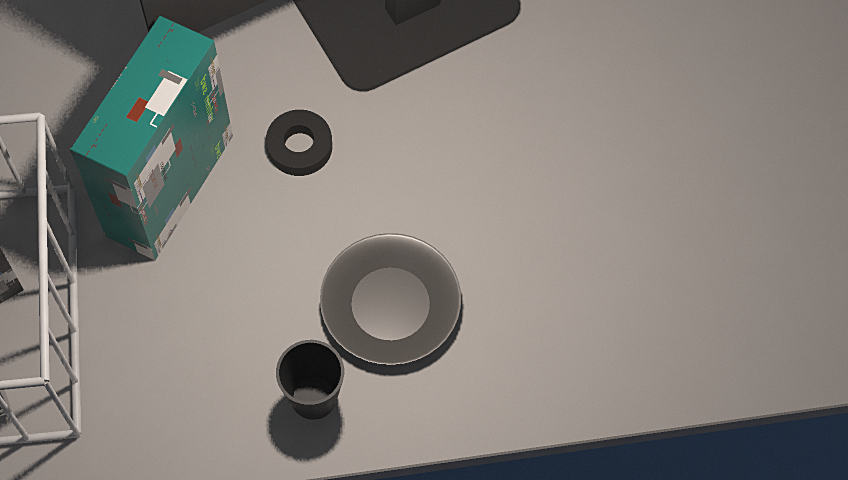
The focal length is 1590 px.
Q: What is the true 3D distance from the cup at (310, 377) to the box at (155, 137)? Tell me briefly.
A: Best guess: 1 foot.
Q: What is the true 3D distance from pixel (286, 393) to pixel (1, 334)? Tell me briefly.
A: Best guess: 1 foot.
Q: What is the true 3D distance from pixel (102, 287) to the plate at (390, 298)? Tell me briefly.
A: Best guess: 1 foot.
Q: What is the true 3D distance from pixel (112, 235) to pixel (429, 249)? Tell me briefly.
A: Best guess: 1 foot.
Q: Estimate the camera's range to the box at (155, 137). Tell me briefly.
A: Somewhere near 5 feet.
